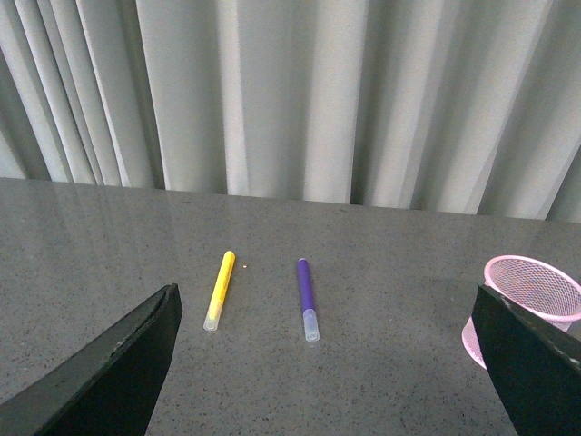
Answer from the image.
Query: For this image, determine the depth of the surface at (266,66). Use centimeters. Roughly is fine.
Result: 57cm
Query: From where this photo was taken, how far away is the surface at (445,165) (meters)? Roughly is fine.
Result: 0.65m
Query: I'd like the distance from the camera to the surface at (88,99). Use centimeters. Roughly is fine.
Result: 59cm
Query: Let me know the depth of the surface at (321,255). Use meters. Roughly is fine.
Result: 0.54m
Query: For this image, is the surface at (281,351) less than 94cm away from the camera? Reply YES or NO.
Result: YES
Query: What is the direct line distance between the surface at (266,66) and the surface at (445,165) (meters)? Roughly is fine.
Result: 0.36m
